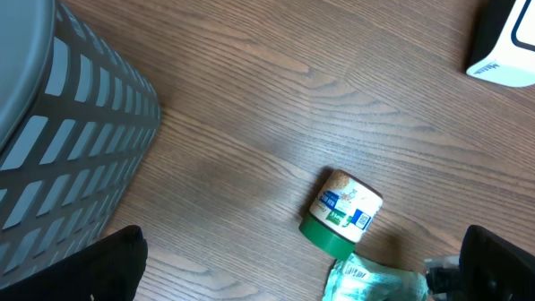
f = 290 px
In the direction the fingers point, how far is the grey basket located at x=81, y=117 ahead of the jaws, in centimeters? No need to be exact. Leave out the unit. 8
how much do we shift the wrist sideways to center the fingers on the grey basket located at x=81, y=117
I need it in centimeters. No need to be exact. left 11
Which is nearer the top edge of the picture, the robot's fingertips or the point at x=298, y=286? the robot's fingertips
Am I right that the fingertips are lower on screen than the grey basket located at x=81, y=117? yes
